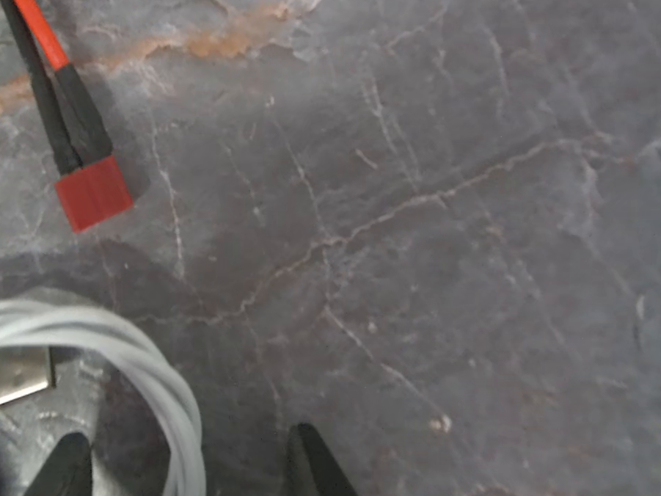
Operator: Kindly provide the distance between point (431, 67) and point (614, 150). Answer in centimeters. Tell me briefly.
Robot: Roughly 3.7 centimetres.
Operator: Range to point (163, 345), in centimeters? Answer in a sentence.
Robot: It's 10.1 centimetres away.
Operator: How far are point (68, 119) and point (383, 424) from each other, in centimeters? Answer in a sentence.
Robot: It's about 8.6 centimetres.
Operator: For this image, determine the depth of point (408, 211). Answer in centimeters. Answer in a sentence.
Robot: It's roughly 10.7 centimetres from the lens.
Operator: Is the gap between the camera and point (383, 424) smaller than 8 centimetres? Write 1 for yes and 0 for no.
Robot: 0
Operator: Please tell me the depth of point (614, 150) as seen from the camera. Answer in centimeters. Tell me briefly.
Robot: Around 11.3 centimetres.
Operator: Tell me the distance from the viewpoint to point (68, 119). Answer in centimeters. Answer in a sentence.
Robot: Point (68, 119) sits about 9.0 centimetres away.
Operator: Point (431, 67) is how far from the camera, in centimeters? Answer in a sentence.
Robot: Point (431, 67) sits about 10.6 centimetres away.
